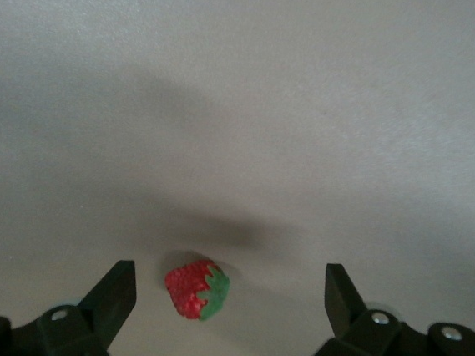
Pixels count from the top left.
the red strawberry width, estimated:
3.2 cm
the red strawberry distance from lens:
17.4 cm
